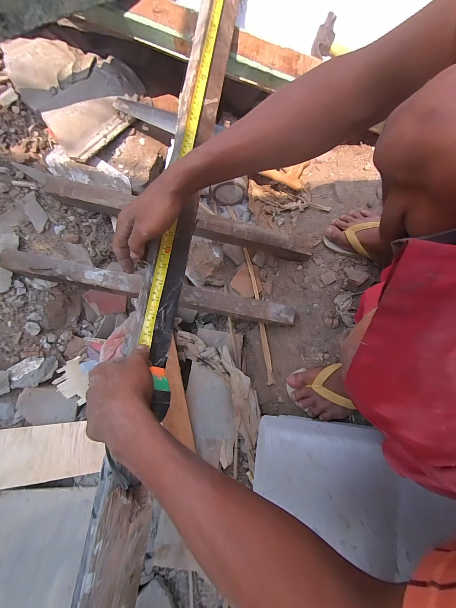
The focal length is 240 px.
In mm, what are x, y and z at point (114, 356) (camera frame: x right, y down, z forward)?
(-252, 116, 541)

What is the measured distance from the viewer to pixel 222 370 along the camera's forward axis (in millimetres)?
549

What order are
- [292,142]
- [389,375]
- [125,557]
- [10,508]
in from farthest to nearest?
[10,508] → [125,557] → [292,142] → [389,375]

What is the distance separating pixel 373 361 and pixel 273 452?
26.0 centimetres

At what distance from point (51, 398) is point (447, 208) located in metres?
0.69

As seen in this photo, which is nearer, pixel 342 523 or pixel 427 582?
pixel 427 582

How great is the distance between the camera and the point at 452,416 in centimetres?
11.4

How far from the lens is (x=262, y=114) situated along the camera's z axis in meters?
0.26

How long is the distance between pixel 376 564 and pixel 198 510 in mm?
318

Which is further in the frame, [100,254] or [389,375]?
[100,254]

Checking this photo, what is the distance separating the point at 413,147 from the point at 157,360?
361mm

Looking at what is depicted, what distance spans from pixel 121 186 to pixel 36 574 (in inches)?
31.31

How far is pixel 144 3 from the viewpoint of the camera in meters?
0.48

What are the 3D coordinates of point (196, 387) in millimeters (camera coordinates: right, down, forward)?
(-73, 193, 560)

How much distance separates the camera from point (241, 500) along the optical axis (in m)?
0.20

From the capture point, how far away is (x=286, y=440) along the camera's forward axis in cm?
34.0

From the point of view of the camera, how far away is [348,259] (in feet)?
1.83

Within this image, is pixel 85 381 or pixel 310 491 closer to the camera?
pixel 310 491

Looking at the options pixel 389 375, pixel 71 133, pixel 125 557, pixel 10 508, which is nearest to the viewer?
pixel 389 375

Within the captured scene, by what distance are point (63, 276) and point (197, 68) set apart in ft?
1.44

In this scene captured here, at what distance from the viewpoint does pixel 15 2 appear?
0.40 meters

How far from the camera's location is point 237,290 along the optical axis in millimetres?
603

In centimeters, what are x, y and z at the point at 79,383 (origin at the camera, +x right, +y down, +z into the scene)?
(-32.9, 17.6, 53.9)
